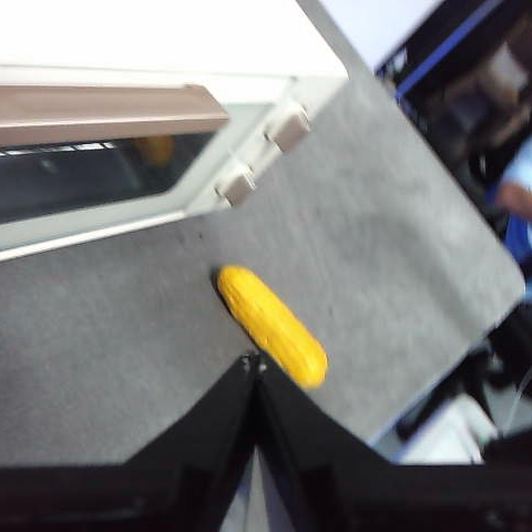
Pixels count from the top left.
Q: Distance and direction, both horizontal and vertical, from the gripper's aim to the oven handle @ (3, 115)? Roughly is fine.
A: left: 97mm; up: 57mm
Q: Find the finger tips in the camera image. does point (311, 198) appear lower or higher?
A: higher
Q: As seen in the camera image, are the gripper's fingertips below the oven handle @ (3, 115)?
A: yes
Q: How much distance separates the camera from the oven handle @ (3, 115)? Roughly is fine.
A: 194mm
